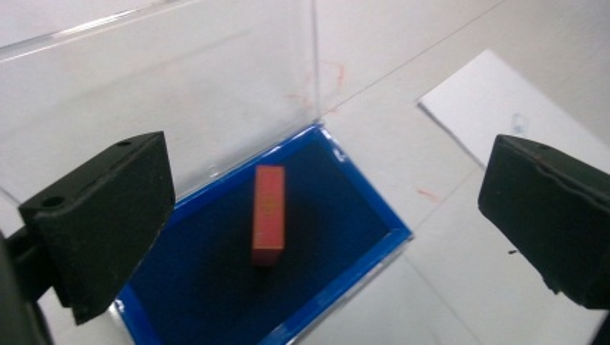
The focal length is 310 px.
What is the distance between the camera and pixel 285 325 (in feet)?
0.451

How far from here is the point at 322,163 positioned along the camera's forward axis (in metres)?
0.175

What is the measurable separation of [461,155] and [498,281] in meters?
0.081

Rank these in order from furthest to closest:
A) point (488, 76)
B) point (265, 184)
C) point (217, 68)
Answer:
point (488, 76), point (217, 68), point (265, 184)

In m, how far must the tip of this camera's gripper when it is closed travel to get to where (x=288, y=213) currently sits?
0.060

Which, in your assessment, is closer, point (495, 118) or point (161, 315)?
point (161, 315)

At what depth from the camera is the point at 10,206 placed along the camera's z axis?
152mm

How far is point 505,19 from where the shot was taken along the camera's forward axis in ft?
0.941

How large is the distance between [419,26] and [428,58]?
0.035 m

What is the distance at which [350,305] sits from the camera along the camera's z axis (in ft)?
0.524

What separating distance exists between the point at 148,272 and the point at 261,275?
0.163 ft

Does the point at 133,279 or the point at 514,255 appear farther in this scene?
the point at 514,255

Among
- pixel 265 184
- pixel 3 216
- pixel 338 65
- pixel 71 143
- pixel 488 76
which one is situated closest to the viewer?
pixel 265 184

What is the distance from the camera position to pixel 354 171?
175 mm

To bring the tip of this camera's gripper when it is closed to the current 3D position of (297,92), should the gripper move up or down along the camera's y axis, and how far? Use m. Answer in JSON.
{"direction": "up", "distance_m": 0.049}

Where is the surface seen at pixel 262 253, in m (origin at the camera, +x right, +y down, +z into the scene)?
(-0.016, 0.031, 0.118)

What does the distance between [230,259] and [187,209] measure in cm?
3.2

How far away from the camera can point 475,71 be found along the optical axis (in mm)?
250

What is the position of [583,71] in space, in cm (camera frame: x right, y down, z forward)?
(24.6, -9.0, 27.4)

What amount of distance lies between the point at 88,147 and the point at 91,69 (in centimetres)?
5.5

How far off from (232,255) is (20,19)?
20.5 cm

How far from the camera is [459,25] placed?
27.2 centimetres

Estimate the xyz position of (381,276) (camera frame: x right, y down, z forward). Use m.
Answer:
(0.042, 0.056, 0.169)

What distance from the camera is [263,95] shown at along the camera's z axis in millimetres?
205

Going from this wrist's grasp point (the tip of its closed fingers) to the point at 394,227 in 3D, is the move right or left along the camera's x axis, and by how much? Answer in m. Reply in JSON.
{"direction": "right", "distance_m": 0.043}

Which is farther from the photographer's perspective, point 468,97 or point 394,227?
point 468,97

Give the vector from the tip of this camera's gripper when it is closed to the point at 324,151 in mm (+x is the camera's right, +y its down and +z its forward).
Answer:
(6, -7, 71)
